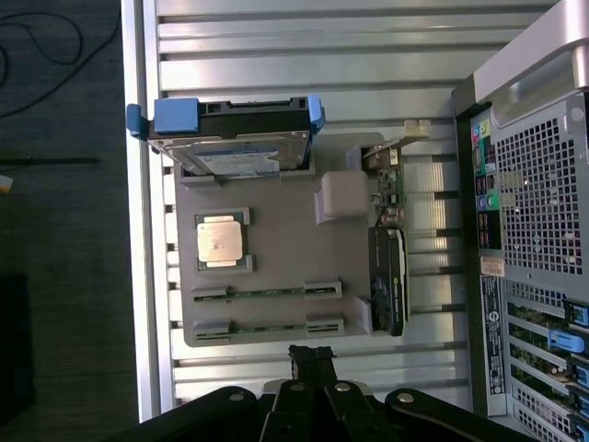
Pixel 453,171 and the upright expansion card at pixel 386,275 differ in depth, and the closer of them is the upright expansion card at pixel 386,275.
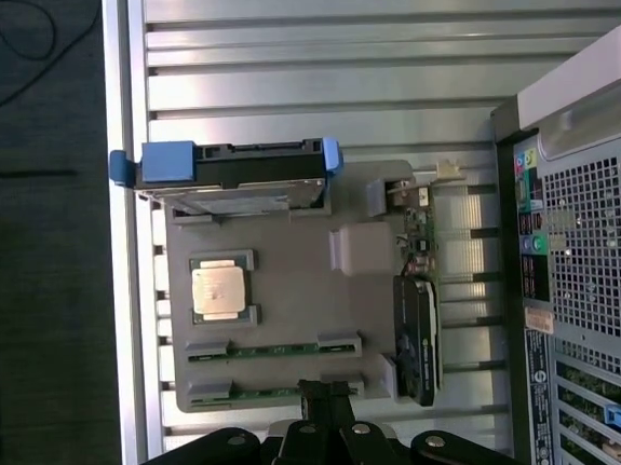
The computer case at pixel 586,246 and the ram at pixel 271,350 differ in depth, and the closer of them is the computer case.
